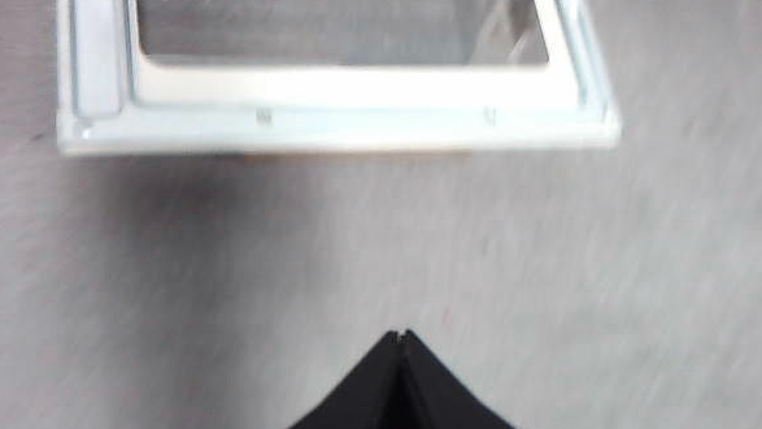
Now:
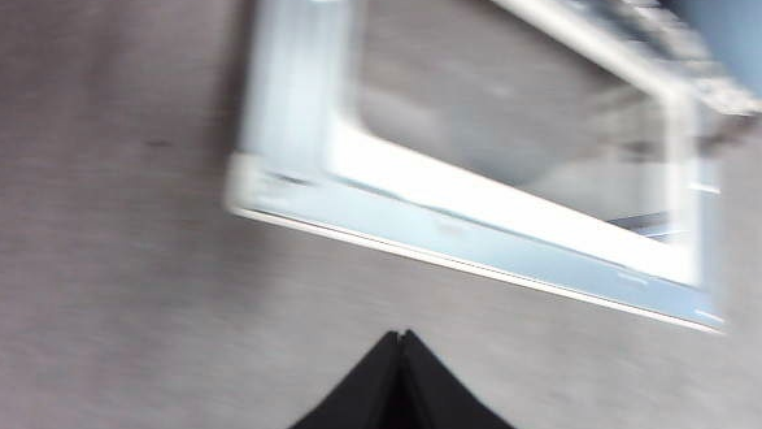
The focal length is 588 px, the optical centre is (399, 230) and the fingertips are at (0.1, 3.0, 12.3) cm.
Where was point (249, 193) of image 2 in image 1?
[69, 134]
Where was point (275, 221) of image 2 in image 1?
[106, 152]
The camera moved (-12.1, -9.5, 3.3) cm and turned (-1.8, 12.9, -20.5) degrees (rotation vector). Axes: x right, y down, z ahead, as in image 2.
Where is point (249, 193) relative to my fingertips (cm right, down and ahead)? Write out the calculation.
In image 1: (69, 134)
Lens distortion: small
Without the rotation = (69, 134) rotated by (1.8, -12.9, 20.5) degrees = (-63, -58)
Shift in x = -63 - 249 = -312 px
Pixels from centre = -63 - 399 = -462 px
Depth = (focal length * move right - pixels from centre * move ahead) / shift = (588 * (-12.1) - (-462) * 3.3) / (-312) = (-7114.8 - (-1524.6)) / (-312) = -5590.2 / (-312) = 17.9 cm
Right of the camera = (x - centre x) * depth / focal length = (249 - 399) * 17.9 / 588 = -4.6 cm
Down from the camera = (y - centre y) * depth / focal length = (193 - 230) * 17.9 / 588 = -1.1 cm
Offset = (right, down, depth) - fingertips = (-4.6, -1.1, 17.9) - (0.1, 3.0, 12.3) = (-4.7, -4.1, 5.6) cm
Would the fingertips close on that exact spot? no
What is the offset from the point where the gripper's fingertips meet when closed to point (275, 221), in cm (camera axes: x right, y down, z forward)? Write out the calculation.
In image 1: (106, 152)
Lens distortion: small
Without the rotation = (106, 152) rotated by (1.8, -12.9, 20.5) degrees = (-23, -19)
Shift in x = -23 - 275 = -298 px
Pixels from centre = -23 - 399 = -422 px
Depth = (focal length * move right - pixels from centre * move ahead) / shift = (588 * (-12.1) - (-422) * 3.3) / (-298) = (-7114.8 - (-1392.6)) / (-298) = -5722.2 / (-298) = 19.2 cm
Right of the camera = (x - centre x) * depth / focal length = (275 - 399) * 19.2 / 588 = -4.0 cm
Down from the camera = (y - centre y) * depth / focal length = (221 - 230) * 19.2 / 588 = -0.3 cm
Offset = (right, down, depth) - fingertips = (-4.0, -0.3, 19.2) - (0.1, 3.0, 12.3) = (-4.1, -3.3, 6.9) cm
Would the fingertips close on that exact spot? no
